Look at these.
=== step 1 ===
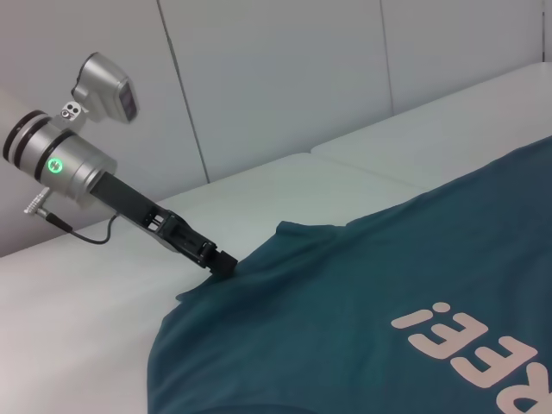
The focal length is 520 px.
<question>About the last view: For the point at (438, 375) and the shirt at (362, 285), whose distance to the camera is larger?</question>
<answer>The shirt at (362, 285)</answer>
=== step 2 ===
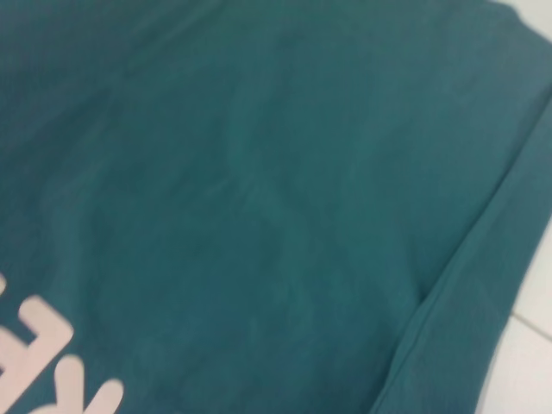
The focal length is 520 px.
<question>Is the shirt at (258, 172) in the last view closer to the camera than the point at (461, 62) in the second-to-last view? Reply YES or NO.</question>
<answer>YES</answer>
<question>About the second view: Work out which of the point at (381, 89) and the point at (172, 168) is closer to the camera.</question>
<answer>The point at (172, 168)</answer>
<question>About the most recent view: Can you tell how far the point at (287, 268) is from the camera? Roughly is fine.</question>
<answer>0.31 m</answer>
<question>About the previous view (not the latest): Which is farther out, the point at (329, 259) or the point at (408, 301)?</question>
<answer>The point at (329, 259)</answer>
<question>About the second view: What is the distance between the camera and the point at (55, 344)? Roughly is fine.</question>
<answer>0.25 m</answer>
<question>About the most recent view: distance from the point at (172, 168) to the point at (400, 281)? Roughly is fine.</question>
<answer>0.16 m</answer>
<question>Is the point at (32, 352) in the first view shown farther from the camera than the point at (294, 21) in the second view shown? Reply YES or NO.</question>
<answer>YES</answer>
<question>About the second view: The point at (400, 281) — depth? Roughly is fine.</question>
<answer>0.32 m</answer>
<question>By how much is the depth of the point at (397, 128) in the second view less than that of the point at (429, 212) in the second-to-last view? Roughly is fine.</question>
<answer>0.21 m</answer>
